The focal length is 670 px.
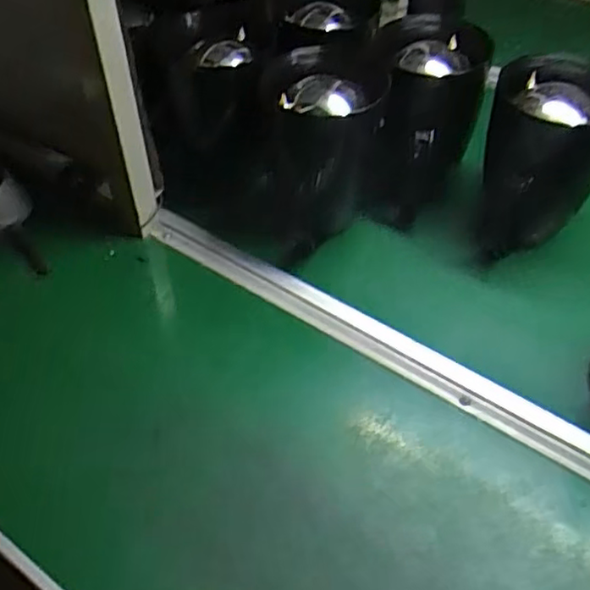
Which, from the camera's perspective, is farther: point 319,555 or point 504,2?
point 504,2

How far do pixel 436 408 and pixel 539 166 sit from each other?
261 mm

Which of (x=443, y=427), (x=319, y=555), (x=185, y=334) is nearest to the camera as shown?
(x=319, y=555)

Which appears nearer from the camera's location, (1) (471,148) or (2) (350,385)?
(2) (350,385)

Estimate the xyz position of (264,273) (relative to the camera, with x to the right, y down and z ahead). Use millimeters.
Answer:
(-33, -23, 726)

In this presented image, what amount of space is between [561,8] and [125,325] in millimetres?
879

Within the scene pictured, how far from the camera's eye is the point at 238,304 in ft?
2.336

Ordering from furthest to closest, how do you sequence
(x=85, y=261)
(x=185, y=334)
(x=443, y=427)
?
(x=85, y=261) → (x=185, y=334) → (x=443, y=427)

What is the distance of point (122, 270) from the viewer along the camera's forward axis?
77.6 cm

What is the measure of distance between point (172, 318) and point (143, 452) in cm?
15.8

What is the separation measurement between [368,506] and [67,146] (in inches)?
25.51

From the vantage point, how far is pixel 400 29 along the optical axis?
29.83 inches

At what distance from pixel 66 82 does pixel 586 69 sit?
1.992 feet

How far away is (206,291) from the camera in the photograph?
2.397 feet

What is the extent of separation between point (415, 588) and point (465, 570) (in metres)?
0.044

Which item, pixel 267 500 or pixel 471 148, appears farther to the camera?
pixel 471 148

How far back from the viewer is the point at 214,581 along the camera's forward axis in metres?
0.540

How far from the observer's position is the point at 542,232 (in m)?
0.745

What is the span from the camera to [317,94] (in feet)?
2.261

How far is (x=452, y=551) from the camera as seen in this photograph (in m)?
0.545

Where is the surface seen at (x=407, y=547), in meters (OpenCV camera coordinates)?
(0.091, 0.204, 0.548)

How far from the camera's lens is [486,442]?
605 mm

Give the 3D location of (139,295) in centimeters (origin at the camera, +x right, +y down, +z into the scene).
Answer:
(-17.5, 0.0, 75.6)
